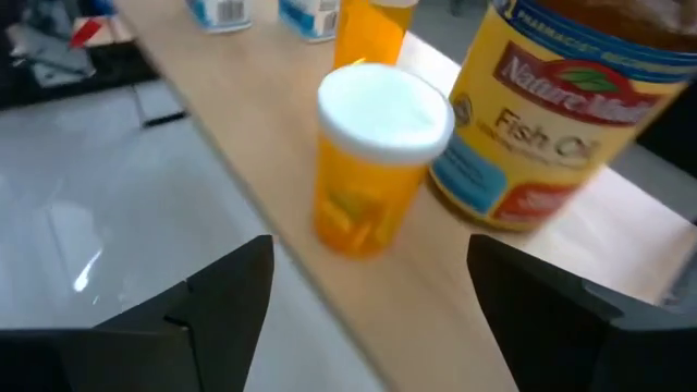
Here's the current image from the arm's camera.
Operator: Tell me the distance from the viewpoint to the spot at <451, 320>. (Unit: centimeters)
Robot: 14.3
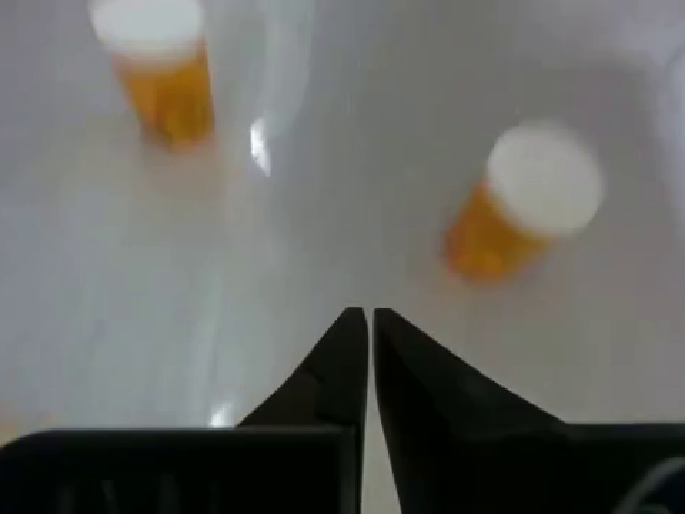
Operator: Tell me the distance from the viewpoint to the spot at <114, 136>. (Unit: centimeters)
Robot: 24.2
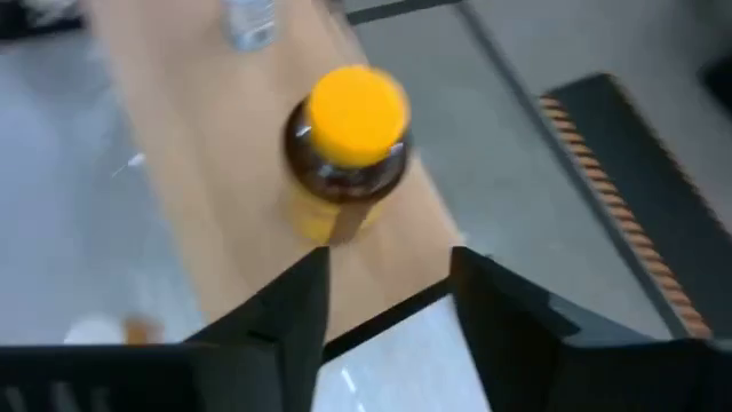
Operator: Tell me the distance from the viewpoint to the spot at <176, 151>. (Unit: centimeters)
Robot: 29.1
